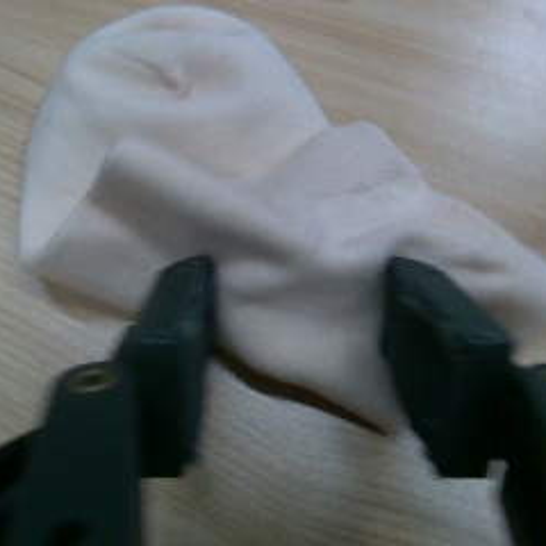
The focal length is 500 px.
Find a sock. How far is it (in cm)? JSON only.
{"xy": [301, 210], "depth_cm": 9.7}
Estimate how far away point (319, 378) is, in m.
0.094
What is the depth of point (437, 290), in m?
0.080
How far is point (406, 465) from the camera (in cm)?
10.1
